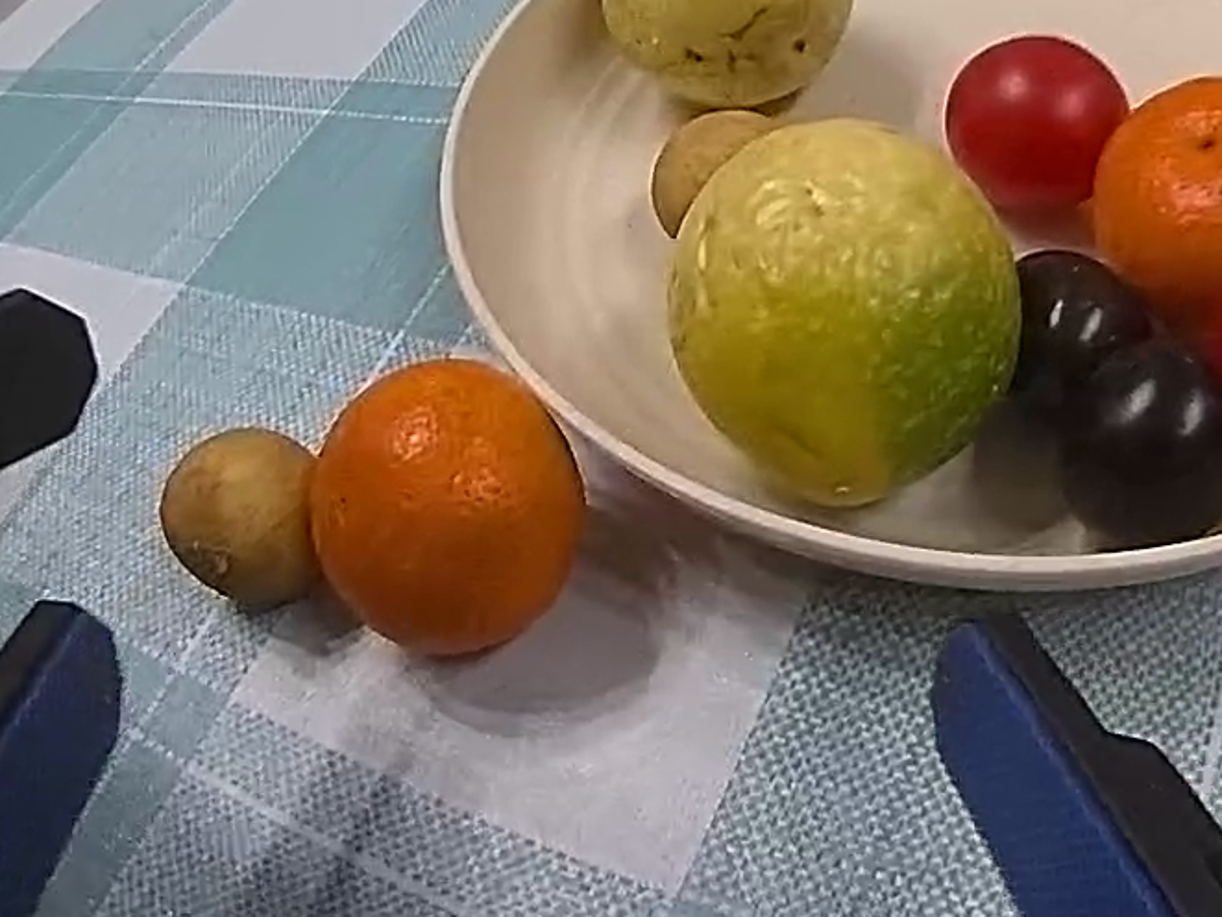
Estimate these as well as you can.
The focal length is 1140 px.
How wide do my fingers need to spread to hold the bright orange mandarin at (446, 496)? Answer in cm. Roughly 3.7 cm
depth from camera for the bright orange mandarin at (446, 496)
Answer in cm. Roughly 14.0 cm
